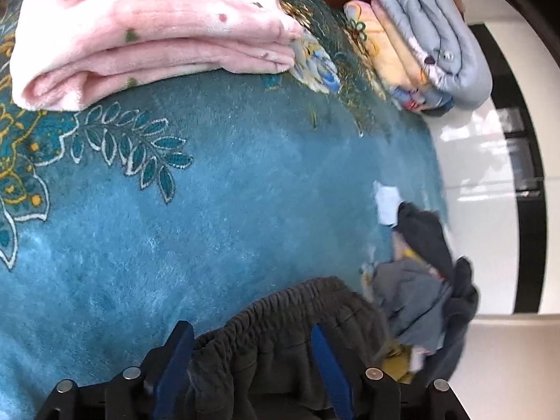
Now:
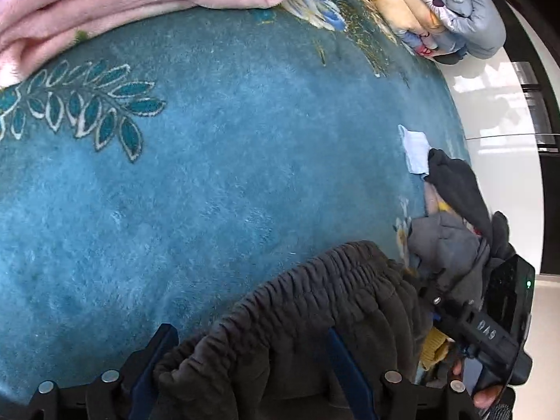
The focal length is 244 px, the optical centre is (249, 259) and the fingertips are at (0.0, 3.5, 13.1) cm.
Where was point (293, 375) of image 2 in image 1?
[272, 372]
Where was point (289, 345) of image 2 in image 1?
[271, 347]
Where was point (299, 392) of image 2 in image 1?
[276, 388]
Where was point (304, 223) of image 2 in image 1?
[283, 263]
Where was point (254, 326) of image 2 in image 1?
[250, 328]
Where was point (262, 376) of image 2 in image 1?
[252, 368]
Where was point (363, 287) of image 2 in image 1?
[326, 310]
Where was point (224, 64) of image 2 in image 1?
[236, 129]
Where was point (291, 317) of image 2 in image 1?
[274, 326]
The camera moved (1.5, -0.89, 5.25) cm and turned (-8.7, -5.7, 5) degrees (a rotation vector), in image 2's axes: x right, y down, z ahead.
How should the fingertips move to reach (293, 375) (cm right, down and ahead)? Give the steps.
Same point in image 1: (272, 372)
Lens distortion: noticeable, but triangulation still works here
Without the rotation = (272, 372) rotated by (8.7, 5.7, -5) degrees = (303, 328)
Shift in y = 328 - 375 = -47 px
Pixels from centre = 328 - 259 = 69 px
Depth = (focal length * move down - pixels from centre * move ahead) / shift = (244 * (-0.89) - 69 * 5.25) / (-47) = (-217.16 - 362.25) / (-47) = -579.41 / (-47) = 12.3 cm
Right of the camera ~ 2.4 cm
Down from the camera ~ 6.4 cm
From the fingertips = (right, down, depth) - fingertips = (2.4, 6.4, 12.3) - (0.0, 3.5, 13.1) = (2.4, 2.9, -0.8) cm
Would closing now pinch that exact spot? no
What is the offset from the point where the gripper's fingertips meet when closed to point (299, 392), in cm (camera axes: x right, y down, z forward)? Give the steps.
Same point in image 1: (276, 388)
Lens distortion: noticeable, but triangulation still works here
Without the rotation = (276, 388) rotated by (8.7, 5.7, -5) degrees = (308, 342)
Shift in y = 342 - 392 = -50 px
Pixels from centre = 342 - 259 = 83 px
Depth = (focal length * move down - pixels from centre * move ahead) / shift = (244 * (-0.89) - 83 * 5.25) / (-50) = (-217.16 - 435.75) / (-50) = -652.91 / (-50) = 13.1 cm
Right of the camera ~ 3.0 cm
Down from the camera ~ 8.1 cm
From the fingertips = (right, down, depth) - fingertips = (3.0, 8.1, 13.1) - (0.0, 3.5, 13.1) = (3.0, 4.6, 0.0) cm
Would closing now pinch that exact spot? no
